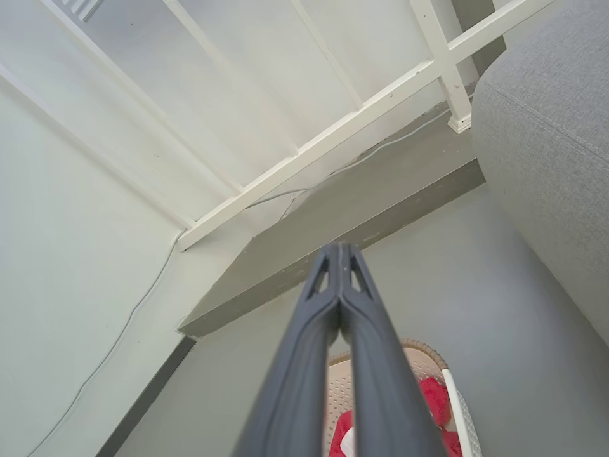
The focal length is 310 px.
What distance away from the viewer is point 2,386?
74.7 cm

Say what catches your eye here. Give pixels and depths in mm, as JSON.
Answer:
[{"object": "basket", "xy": [423, 362], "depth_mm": 406}]

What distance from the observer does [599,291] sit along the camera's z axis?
23.7cm

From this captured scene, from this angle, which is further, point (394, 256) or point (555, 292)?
point (394, 256)

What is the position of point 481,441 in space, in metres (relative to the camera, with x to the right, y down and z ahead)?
(0.233, 0.282, 0.382)

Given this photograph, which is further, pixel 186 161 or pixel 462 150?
pixel 186 161

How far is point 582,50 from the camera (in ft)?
0.819

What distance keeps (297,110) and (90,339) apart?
0.878 meters

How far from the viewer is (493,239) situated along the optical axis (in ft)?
1.856

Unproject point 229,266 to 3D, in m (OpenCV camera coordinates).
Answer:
(-0.252, 0.128, 1.063)

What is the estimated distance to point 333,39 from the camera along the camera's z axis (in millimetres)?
844

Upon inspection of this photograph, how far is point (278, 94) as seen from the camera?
37.09 inches

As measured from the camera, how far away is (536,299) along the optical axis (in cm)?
45.0

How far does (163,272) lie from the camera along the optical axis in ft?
3.119

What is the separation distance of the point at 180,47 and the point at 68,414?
1033 millimetres

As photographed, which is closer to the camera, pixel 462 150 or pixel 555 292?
pixel 555 292

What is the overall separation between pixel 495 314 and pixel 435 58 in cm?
53.9

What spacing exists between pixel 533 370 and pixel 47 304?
3.415 feet
